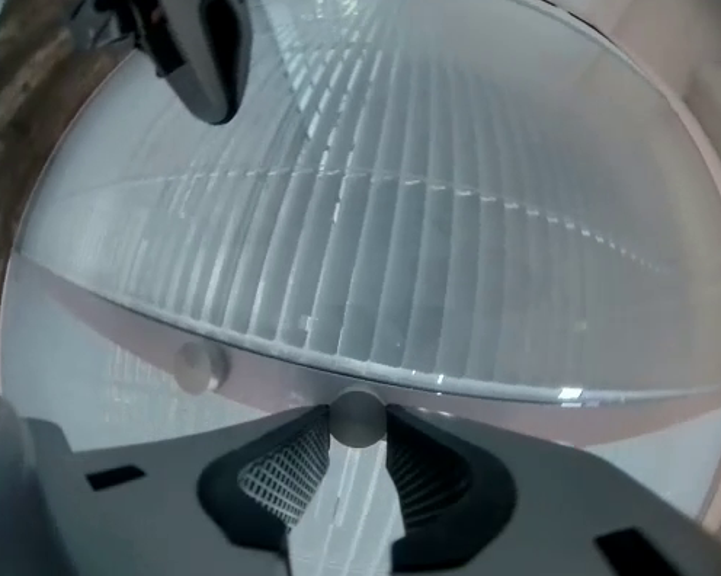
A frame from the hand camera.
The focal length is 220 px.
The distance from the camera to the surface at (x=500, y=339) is 14.4 cm.
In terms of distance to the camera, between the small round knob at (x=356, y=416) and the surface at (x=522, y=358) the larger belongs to the surface at (x=522, y=358).
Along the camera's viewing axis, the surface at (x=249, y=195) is 18.4 cm out.
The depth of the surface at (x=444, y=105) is 19.8 cm.
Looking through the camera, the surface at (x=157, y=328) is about 13.0 cm away.
